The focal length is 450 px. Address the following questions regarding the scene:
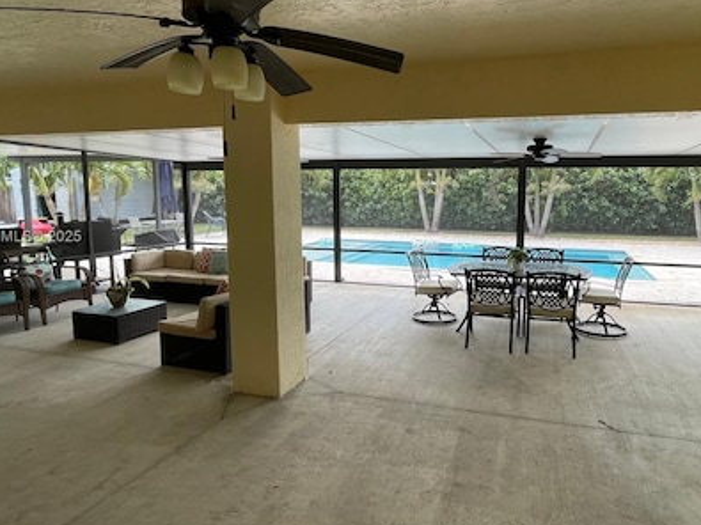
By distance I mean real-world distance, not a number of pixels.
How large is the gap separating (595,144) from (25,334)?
6.94 m

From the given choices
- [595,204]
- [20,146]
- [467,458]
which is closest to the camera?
[467,458]

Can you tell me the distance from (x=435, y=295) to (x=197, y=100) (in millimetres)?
3298

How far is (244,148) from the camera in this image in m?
3.39

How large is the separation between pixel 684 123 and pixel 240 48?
3706 millimetres

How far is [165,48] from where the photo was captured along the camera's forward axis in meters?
1.78

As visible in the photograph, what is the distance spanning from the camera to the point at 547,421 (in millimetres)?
2985

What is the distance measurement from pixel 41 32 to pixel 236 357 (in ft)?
7.85

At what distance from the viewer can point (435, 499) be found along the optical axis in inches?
91.6

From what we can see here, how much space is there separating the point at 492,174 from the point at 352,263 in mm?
4183

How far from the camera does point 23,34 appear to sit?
280 centimetres

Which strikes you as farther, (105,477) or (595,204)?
(595,204)

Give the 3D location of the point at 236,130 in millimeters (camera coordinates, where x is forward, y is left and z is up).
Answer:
(3390, 784, 980)

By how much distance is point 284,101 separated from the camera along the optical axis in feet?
10.9

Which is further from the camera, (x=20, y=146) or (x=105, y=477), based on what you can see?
(x=20, y=146)

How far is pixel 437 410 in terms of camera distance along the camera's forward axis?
3.24 m

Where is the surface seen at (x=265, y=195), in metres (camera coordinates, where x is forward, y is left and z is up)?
(3.38, 0.58, 0.50)

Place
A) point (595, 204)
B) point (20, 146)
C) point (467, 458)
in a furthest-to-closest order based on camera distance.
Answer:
point (595, 204) > point (20, 146) > point (467, 458)

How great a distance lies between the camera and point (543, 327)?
512cm

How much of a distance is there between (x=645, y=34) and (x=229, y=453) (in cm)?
338

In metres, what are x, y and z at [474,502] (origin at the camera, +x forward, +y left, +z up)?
(2.27, -0.66, -1.22)

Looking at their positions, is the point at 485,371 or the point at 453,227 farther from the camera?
the point at 453,227

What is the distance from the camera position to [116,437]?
126 inches
